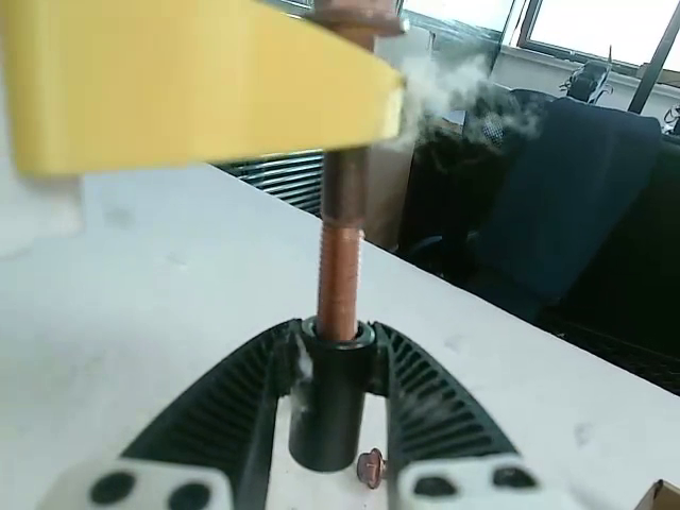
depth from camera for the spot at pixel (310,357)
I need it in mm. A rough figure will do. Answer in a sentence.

The z-distance from the camera to the spot at pixel (310,357) is 113 mm.

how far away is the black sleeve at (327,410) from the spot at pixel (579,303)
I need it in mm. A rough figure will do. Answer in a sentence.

A string stretched from the spot at pixel (579,303) to the black sleeve at (327,410) would measure 568 mm.

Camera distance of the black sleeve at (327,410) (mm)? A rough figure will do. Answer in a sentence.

From the viewpoint of this photo, the black sleeve at (327,410) is 117 mm away.

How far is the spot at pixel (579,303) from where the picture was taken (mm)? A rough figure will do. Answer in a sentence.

From the lens, the spot at pixel (579,303) is about 603 mm away.

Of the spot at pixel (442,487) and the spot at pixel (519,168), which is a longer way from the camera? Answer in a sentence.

Between the spot at pixel (442,487) and the spot at pixel (519,168), the greater distance from the camera belongs to the spot at pixel (519,168).

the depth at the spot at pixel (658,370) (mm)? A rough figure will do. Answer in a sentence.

In camera coordinates, the spot at pixel (658,370) has a depth of 620 mm.

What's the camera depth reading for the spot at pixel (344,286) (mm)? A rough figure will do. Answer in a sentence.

The spot at pixel (344,286) sits 115 mm from the camera.

